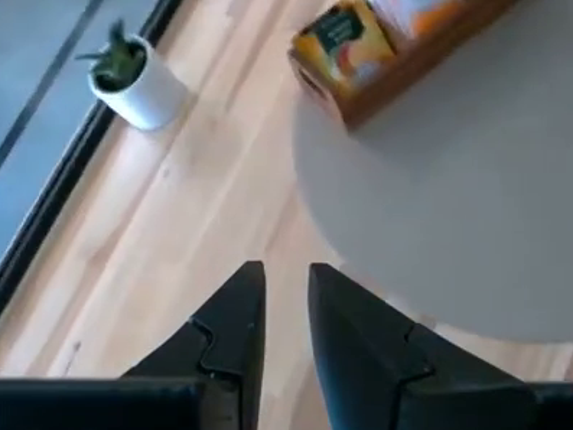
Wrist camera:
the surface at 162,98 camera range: 49.3 cm
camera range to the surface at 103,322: 46.1 cm
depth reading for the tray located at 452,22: 42.1 cm
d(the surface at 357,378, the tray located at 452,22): 42.0 cm
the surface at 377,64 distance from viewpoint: 42.1 cm
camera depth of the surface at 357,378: 7.6 cm
